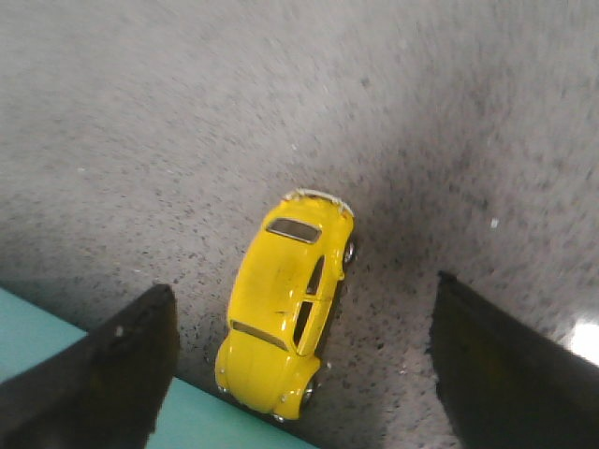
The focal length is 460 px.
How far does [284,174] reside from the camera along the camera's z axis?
251 mm

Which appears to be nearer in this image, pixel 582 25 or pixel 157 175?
pixel 582 25

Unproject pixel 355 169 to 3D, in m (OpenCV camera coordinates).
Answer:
(0.028, -0.019, 0.237)

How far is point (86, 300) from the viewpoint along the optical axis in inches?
11.06

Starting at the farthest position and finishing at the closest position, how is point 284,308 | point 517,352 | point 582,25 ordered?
point 582,25
point 284,308
point 517,352

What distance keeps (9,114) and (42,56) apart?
1.94 inches

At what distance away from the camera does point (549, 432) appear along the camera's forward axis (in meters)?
0.067

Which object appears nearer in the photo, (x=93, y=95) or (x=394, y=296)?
(x=394, y=296)

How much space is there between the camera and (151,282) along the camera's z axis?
26.7 cm

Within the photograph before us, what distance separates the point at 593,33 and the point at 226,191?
0.640ft

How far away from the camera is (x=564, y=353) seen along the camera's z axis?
7.8cm

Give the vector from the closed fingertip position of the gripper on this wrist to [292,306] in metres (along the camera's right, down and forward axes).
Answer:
(-0.003, 0.009, 0.077)

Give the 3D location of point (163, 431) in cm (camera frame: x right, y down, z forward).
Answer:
(-5.2, 8.6, 17.7)

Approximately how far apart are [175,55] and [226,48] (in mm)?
38

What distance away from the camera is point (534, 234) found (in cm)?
20.0

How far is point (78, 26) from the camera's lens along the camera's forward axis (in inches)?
13.38

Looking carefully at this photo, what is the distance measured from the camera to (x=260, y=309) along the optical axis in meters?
0.197

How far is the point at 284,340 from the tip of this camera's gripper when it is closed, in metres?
0.080

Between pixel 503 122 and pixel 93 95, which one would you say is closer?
pixel 503 122

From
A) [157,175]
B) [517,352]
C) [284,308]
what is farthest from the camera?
[157,175]

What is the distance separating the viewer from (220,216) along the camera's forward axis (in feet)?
0.853

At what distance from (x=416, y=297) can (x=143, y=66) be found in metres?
0.227

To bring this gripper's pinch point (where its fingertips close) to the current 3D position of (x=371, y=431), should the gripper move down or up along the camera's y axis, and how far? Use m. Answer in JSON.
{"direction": "down", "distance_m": 0.067}

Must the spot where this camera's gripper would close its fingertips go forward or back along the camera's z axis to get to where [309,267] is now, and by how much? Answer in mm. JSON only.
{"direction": "forward", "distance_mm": 81}

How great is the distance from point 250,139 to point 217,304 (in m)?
0.094

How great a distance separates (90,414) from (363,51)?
223mm

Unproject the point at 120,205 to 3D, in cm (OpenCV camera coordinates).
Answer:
(-11.1, 0.0, 28.7)
